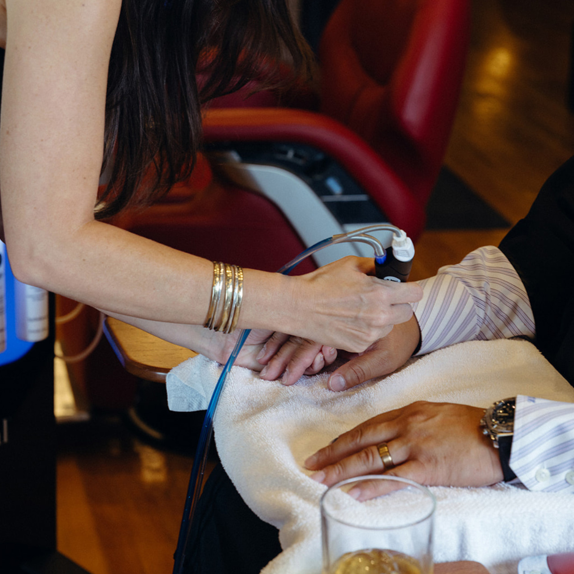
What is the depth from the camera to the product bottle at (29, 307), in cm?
162.6
